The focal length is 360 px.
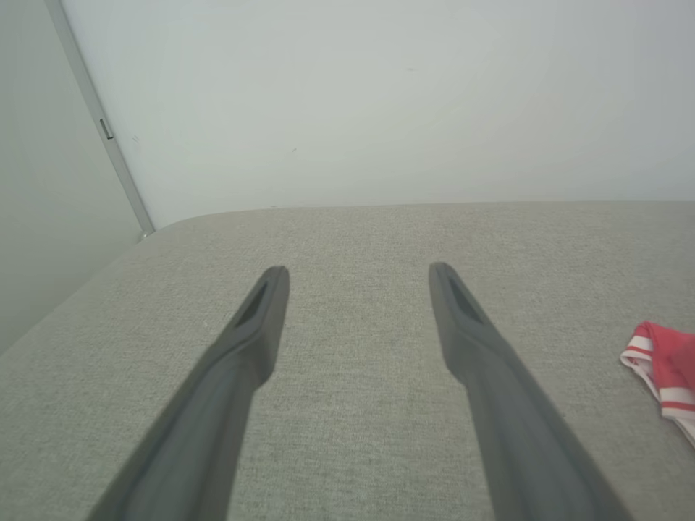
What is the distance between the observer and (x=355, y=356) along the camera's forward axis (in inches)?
9.96

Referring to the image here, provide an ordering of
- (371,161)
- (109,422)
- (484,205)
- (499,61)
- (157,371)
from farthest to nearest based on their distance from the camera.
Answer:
(371,161), (499,61), (484,205), (157,371), (109,422)

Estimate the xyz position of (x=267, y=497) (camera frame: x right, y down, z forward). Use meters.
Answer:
(-0.041, 0.123, 0.189)

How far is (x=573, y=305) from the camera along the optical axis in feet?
0.861

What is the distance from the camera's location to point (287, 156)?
65.9 centimetres

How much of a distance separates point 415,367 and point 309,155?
50.4 cm

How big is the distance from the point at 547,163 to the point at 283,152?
469mm

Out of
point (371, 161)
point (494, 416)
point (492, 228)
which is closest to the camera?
point (494, 416)

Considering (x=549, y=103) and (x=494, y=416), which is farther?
(x=549, y=103)

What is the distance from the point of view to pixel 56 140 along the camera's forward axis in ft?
1.927

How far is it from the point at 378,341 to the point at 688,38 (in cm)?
63.4

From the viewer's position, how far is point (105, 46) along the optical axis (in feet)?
1.986

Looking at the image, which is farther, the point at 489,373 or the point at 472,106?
the point at 472,106

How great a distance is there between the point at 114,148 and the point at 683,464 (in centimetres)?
87.8

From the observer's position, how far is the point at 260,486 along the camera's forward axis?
193mm

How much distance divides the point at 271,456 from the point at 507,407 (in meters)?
0.180

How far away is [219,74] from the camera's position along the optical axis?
1.968 ft

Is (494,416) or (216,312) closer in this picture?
(494,416)

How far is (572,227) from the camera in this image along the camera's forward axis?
365mm

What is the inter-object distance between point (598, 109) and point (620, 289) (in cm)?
40.1

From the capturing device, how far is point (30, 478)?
215mm

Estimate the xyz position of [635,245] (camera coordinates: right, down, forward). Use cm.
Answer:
(28.3, -1.4, 32.0)

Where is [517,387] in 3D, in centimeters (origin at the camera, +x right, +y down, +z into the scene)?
(3.1, 2.3, 6.3)
